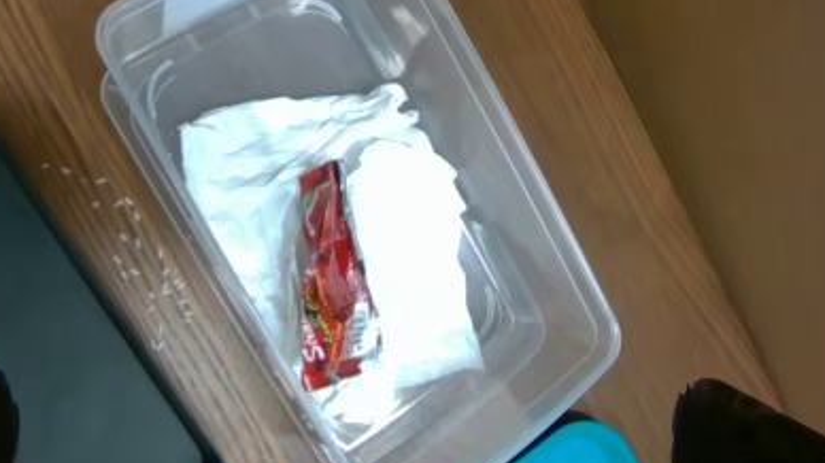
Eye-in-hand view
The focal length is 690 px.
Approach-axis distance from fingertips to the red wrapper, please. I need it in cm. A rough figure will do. 26 centimeters.
